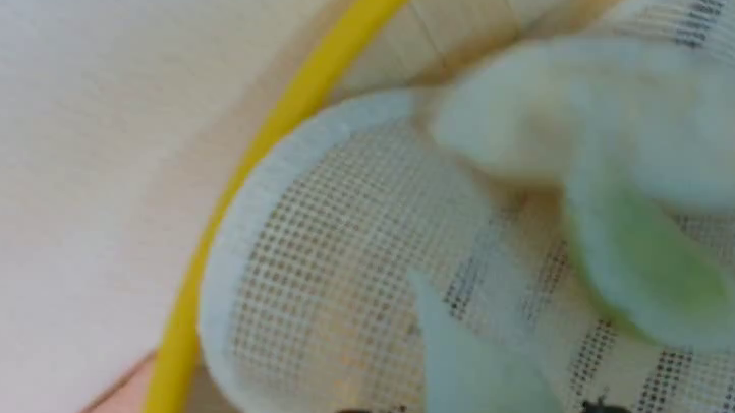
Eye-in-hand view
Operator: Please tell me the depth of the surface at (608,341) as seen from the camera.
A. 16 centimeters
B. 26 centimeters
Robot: A. 16 centimeters
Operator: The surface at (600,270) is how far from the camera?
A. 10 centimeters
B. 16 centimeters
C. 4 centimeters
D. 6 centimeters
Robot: B. 16 centimeters
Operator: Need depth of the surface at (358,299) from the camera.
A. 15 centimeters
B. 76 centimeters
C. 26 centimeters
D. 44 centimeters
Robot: A. 15 centimeters
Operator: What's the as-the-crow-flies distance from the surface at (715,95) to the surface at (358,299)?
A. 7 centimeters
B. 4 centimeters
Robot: A. 7 centimeters
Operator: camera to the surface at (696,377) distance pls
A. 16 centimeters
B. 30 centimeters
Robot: A. 16 centimeters
